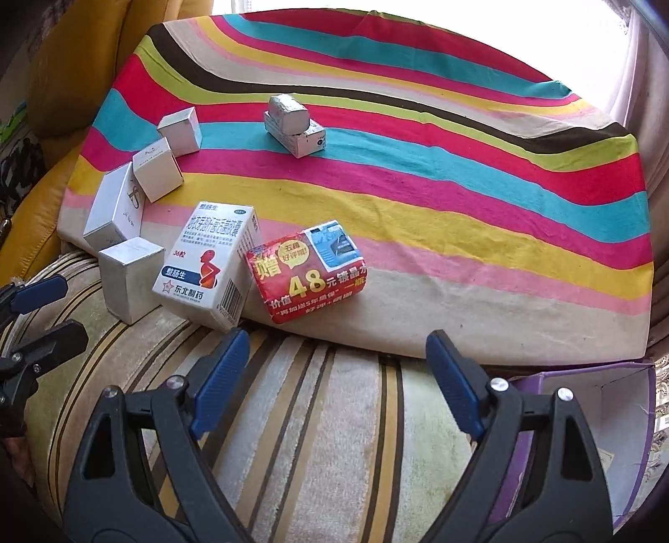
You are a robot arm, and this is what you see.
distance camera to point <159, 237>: 17.5 centimeters
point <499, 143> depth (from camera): 30.5 centimeters
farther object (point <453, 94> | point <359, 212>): point <453, 94>
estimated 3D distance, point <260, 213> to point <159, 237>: 9.0 centimeters
